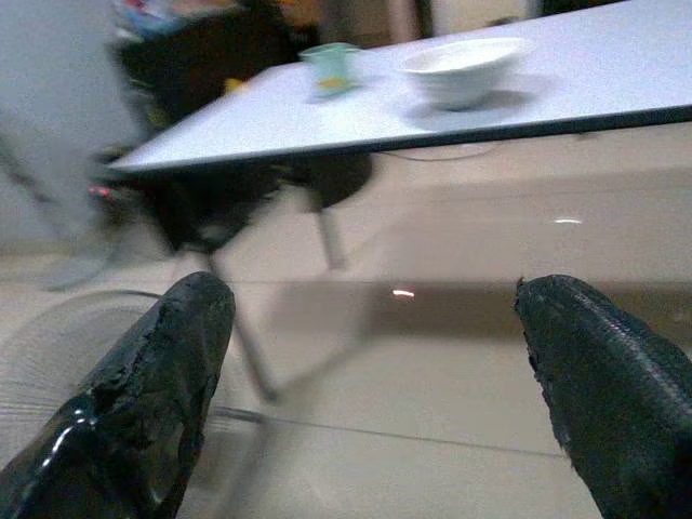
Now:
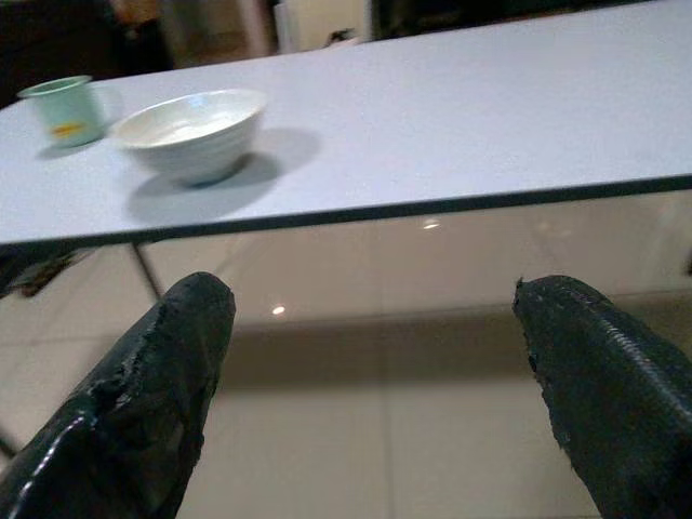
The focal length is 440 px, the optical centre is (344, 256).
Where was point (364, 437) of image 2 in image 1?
[528, 381]
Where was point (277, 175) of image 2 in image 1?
[528, 99]
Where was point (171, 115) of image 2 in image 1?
[431, 59]
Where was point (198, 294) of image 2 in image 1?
on the gripper
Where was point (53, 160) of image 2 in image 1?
[320, 103]
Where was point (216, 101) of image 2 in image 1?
[467, 48]
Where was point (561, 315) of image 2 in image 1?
on the gripper
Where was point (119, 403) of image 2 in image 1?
on the gripper
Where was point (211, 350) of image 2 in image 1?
on the gripper
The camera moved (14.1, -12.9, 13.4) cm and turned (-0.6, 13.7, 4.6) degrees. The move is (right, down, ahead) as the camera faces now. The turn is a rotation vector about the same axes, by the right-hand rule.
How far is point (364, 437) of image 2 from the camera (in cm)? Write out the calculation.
In image 1: (528, 381)
Lens distortion: small
Corrected for the turn = (528, 381) rotated by (0.6, -13.7, -4.6) degrees = (422, 358)
Disparity in y = 358 - 437 = -79 px
Pixels from centre = 358 - 256 = 102 px
Depth = (focal length × move down - pixels from centre × move ahead) / disparity = (440 × (-12.9) - 102 × 13.4) / (-79) = (-5676 - 1366.8) / (-79) = -7042.8 / (-79) = 89.1 cm
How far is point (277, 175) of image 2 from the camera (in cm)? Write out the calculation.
In image 1: (528, 99)
Lens distortion: small
Corrected for the turn = (528, 99) rotated by (0.6, -13.7, -4.6) degrees = (402, 95)
Disparity in x = 402 - 277 = 125 px
Pixels from centre = 402 - 344 = 58 px
Depth = (focal length × move right - pixels from centre × move ahead) / disparity = (440 × 14.1 - 58 × 13.4) / 125 = (6204 - 777.2) / 125 = 5426.8 / 125 = 43.4 cm
